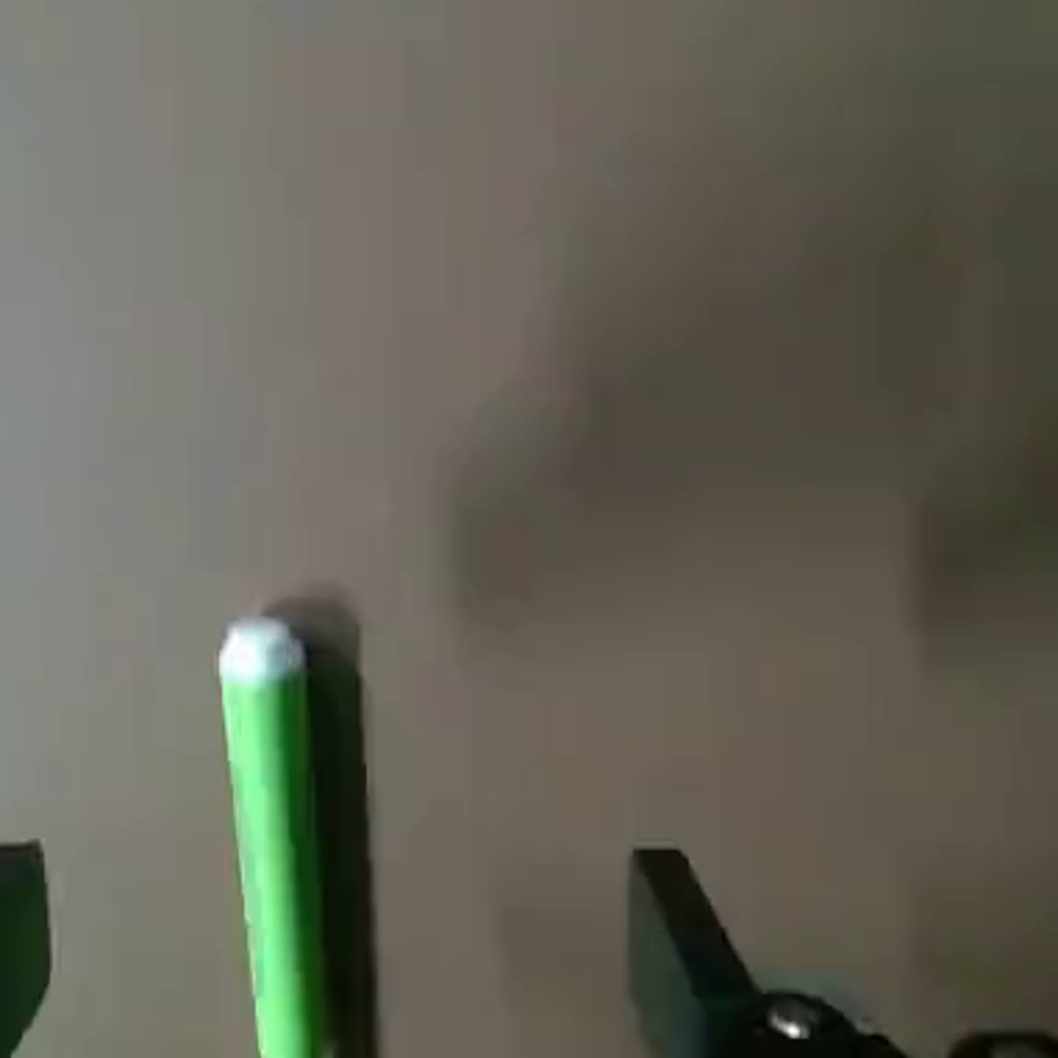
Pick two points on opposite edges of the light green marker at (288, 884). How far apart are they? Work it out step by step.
Physical size ≈ 1.4 cm
Edges: (242, 888), (317, 882)
Size in pixels = sqrt((317 - 242)^2 + (888 - 882)^2) = 75 px
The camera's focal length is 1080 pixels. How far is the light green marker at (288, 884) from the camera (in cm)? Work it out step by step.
Depth = focal length * physical size / size in pixels = 1080 * 1.4 / 75 = 20.2 cm
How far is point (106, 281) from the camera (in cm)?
18.0
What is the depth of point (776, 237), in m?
0.172
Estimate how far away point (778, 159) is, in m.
0.168
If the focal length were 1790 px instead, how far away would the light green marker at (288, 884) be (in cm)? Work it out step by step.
Depth = focal length * physical size / size in pixels = 1790 * 1.4 / 75 = 33.4 cm
